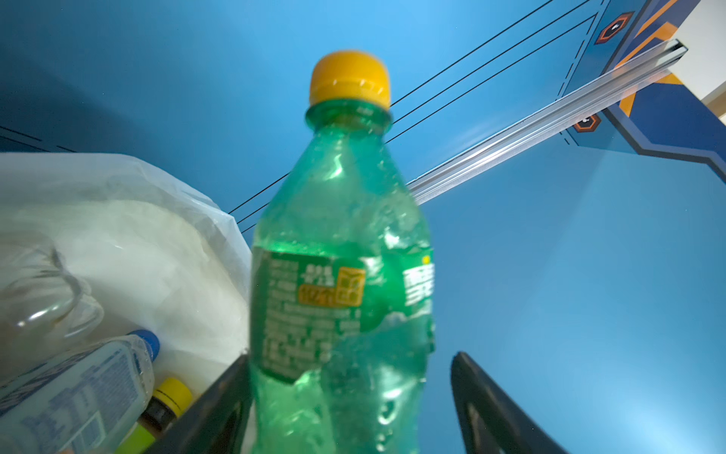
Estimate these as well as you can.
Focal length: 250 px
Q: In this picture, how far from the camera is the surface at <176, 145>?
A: 0.291 metres or so.
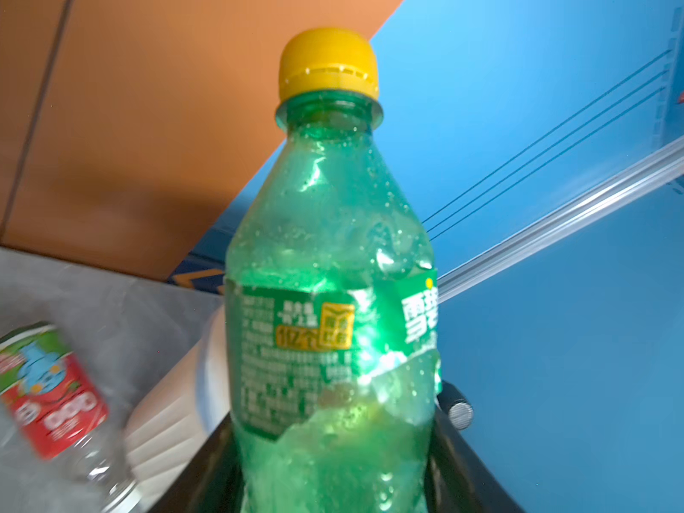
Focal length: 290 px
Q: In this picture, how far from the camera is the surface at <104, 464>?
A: 0.328 metres or so.
